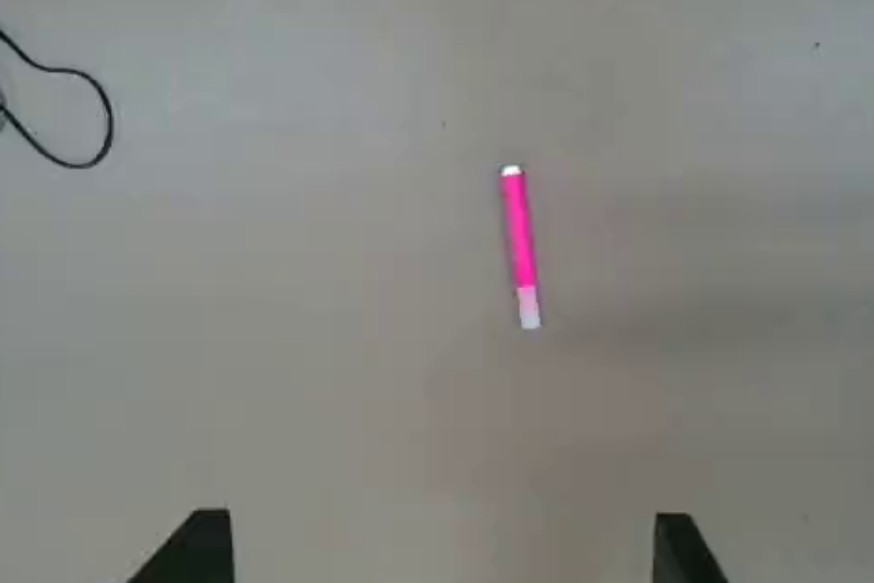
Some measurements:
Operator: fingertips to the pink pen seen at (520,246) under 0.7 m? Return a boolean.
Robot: true
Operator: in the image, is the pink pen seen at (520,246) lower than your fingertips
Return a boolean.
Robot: false
